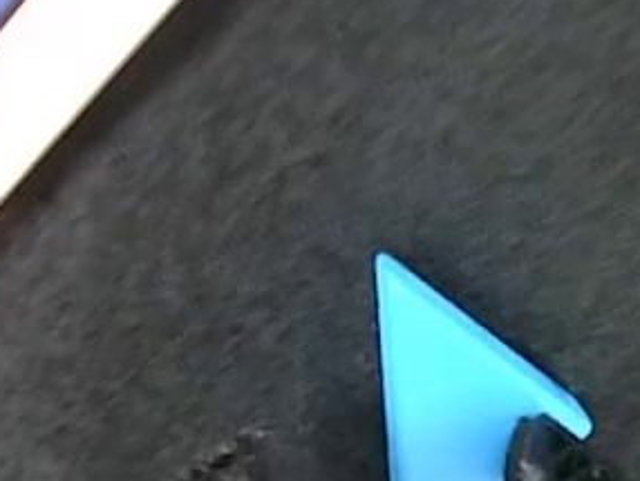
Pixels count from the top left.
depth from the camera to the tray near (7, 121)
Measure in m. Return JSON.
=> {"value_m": 0.114}
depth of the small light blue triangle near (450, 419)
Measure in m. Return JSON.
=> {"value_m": 0.129}
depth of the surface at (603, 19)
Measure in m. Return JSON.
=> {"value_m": 0.119}
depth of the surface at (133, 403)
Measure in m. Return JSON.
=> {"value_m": 0.132}
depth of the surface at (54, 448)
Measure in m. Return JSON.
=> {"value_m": 0.134}
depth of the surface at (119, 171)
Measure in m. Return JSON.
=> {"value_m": 0.122}
